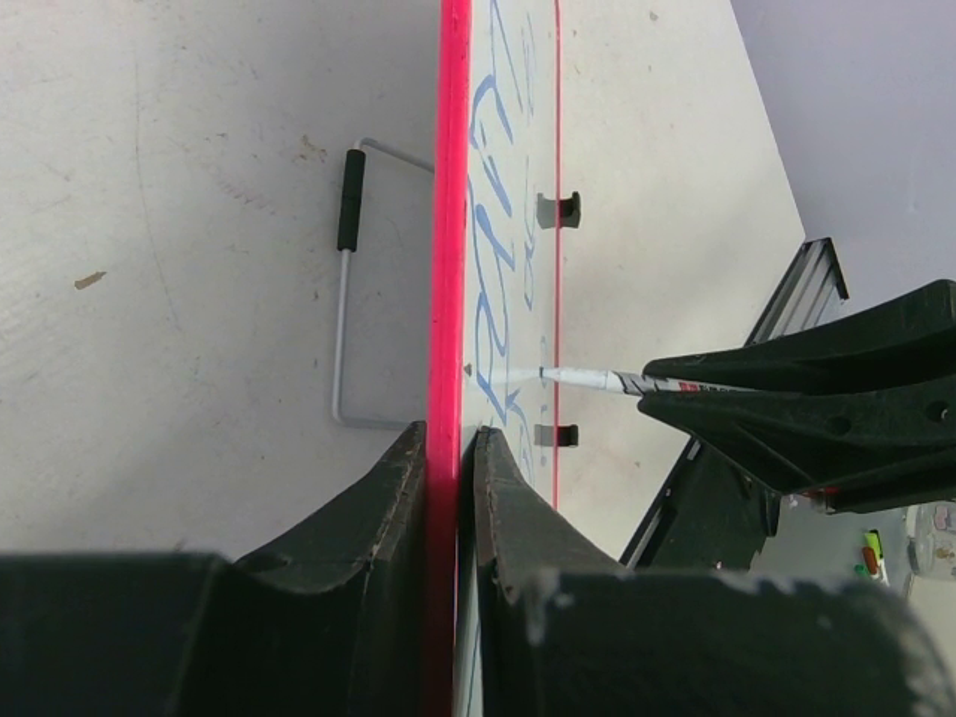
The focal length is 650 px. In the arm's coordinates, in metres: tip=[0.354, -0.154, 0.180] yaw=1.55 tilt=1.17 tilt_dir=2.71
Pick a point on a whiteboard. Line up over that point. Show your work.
Whiteboard: at (451, 224)
Going straight down, the gripper lands at: (186, 437)
Offset right in the picture ~ -0.025 m (measured in the arm's xy plane; from this camera angle, the point appears right of the landing spot)
Offset up in the picture ~ 0.038 m
Picture right, in the arm's axes = (cos(yaw), sin(yaw)) = (cos(1.55), sin(1.55)) = (0.021, 1.000)
Picture up, in the arm's axes = (-sin(yaw), cos(yaw)) = (-1.000, 0.021)
Move = offset right * picture right + offset up * picture up = -0.025 * (0.021, 1.000) + 0.038 * (-1.000, 0.021) = (-0.039, -0.024) m
New position = tip + move = (0.354, -0.154) + (-0.039, -0.024) = (0.315, -0.178) m
Length of the move = sqrt((-0.039)**2 + (-0.024)**2) = 0.046 m
Already lined up (within 0.02 m)? 0.046 >= 0.02, so no
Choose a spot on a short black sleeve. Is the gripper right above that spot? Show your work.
Short black sleeve: at (353, 187)
Going straight down, the gripper lands at: (186, 437)
Offset right in the picture ~ 0.075 m
Offset up in the picture ~ 0.132 m
Picture right, in the arm's axes = (cos(yaw), sin(yaw)) = (cos(1.55), sin(1.55)) = (0.021, 1.000)
Picture up, in the arm's axes = (-sin(yaw), cos(yaw)) = (-1.000, 0.021)
Move = offset right * picture right + offset up * picture up = 0.075 * (0.021, 1.000) + 0.132 * (-1.000, 0.021) = (-0.130, 0.078) m
New position = tip + move = (0.354, -0.154) + (-0.130, 0.078) = (0.224, -0.076) m
Length of the move = sqrt((-0.130)**2 + 0.078**2) = 0.152 m
Lined up (within 0.02 m)? 0.152 >= 0.02, so no
